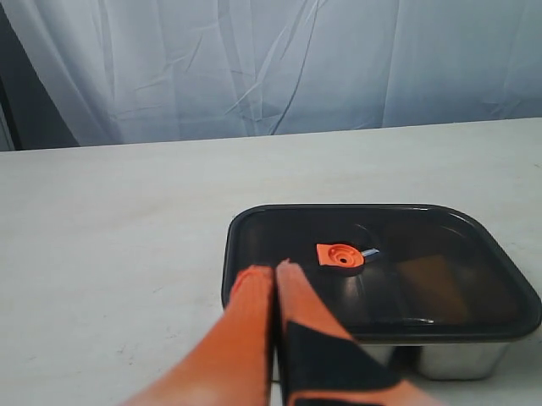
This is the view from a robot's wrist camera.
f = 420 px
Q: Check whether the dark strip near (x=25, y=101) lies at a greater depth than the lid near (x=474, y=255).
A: Yes.
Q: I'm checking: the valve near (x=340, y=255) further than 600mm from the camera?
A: No.
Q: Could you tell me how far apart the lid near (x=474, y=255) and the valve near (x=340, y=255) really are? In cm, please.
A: Approx. 11.6cm.
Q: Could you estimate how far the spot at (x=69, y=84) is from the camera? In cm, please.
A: Approx. 67.8cm.
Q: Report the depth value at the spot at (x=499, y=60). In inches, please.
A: Approx. 30.3in.
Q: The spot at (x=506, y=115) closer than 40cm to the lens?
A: No.
